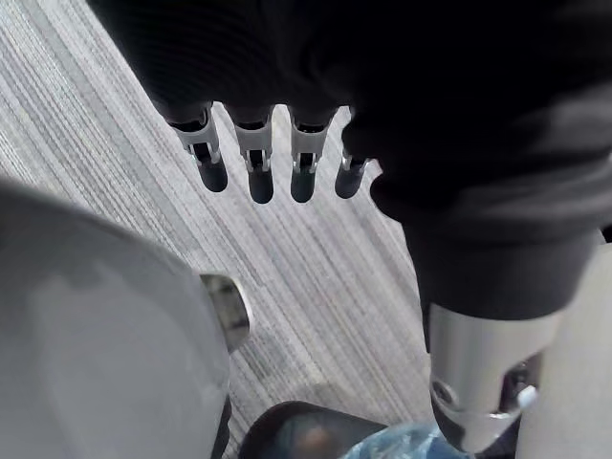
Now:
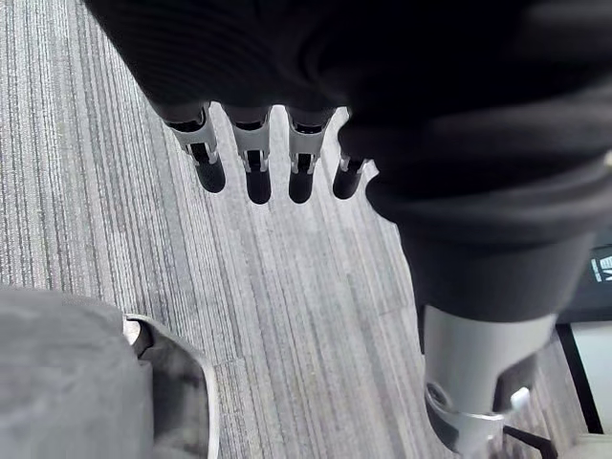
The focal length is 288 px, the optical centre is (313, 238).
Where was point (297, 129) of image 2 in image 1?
on the gripper
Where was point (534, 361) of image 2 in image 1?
on the gripper
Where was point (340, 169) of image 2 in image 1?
on the gripper
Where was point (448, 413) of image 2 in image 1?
on the gripper
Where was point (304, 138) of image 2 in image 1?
on the gripper
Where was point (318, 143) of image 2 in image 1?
on the gripper
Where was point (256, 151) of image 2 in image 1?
on the gripper
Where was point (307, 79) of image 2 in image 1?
on the gripper
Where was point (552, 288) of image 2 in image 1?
on the gripper
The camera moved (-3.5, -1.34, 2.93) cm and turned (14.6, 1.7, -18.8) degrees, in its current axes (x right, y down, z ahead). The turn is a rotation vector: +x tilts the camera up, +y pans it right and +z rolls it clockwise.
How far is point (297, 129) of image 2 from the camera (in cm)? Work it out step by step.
Same point in image 1: it moves with the camera, so can't triangulate
Depth: about 12.3 cm
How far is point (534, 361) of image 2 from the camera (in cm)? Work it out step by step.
Same point in image 1: it moves with the camera, so can't triangulate
Depth: about 7.5 cm
